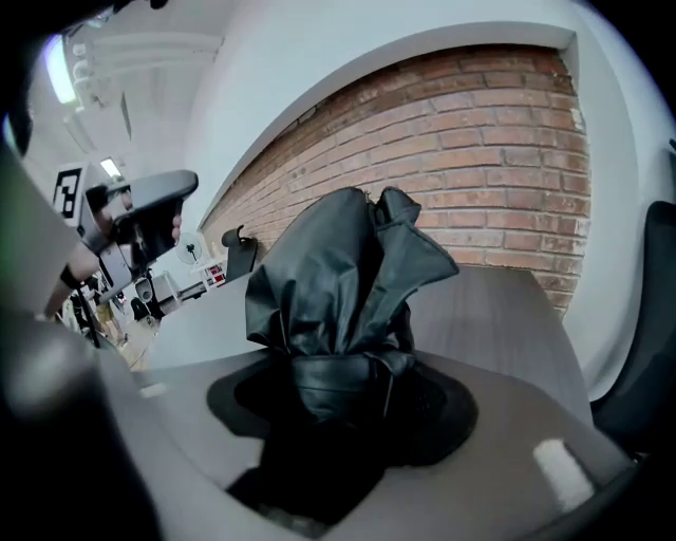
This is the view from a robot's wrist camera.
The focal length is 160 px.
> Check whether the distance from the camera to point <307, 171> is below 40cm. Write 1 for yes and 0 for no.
0
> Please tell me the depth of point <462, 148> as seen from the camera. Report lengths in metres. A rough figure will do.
The camera is 0.31m from point <462, 148>.
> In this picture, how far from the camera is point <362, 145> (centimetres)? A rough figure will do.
It's about 48cm away.
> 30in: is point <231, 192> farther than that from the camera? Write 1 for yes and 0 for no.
1
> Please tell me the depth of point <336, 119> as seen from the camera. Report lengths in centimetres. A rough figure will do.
48cm, roughly.
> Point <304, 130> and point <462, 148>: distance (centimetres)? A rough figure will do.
approx 64cm
